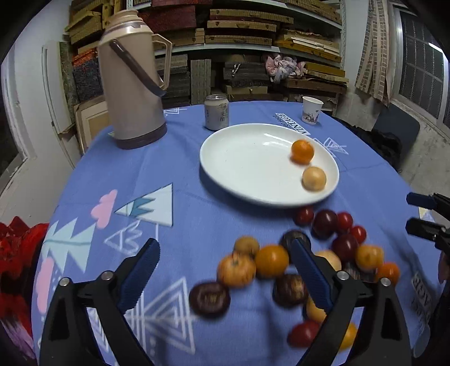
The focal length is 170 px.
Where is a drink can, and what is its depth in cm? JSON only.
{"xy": [216, 113], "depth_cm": 40.5}
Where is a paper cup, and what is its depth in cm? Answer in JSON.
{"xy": [312, 110], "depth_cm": 46.3}
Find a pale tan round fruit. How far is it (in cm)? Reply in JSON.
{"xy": [314, 178], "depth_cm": 24.9}
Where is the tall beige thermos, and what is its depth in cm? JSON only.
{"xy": [132, 93], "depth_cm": 30.9}
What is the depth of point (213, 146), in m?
0.334
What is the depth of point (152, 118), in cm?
38.4
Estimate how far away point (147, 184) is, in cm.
29.2
